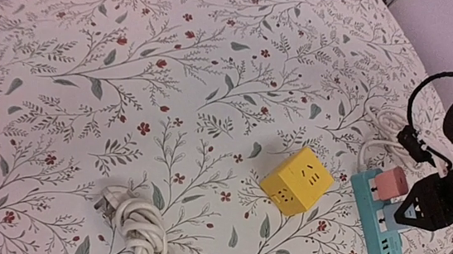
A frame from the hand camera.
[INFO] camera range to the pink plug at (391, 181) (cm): 37
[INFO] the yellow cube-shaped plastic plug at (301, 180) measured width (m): 0.08
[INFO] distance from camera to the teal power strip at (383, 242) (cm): 38
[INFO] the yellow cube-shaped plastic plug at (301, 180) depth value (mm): 324
